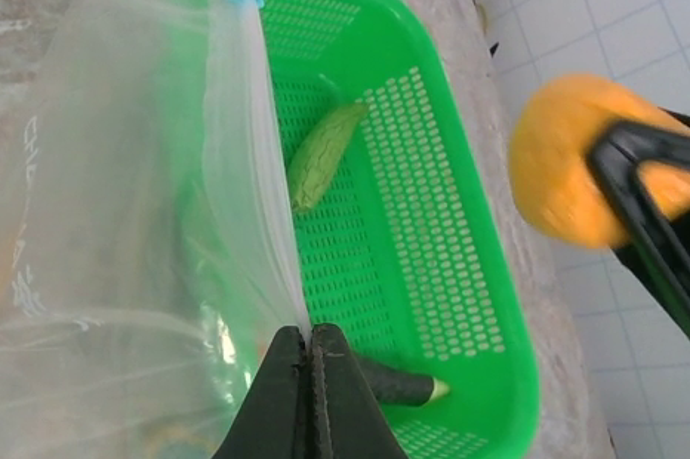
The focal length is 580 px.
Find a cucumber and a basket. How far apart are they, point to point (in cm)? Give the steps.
Cucumber: pixel (317, 160), depth ≈ 45.8 cm
Basket: pixel (406, 268), depth ≈ 50.1 cm
Gap across the image ≈ 12.2 cm
Depth gap = 50.1 - 45.8 = 4.3 cm
Distance = √(gap across the image² + depth gap²) = √(12.2² + 4.3²) = 12.9 cm
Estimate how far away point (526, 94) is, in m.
0.836
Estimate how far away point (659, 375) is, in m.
0.691
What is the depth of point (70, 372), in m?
0.328
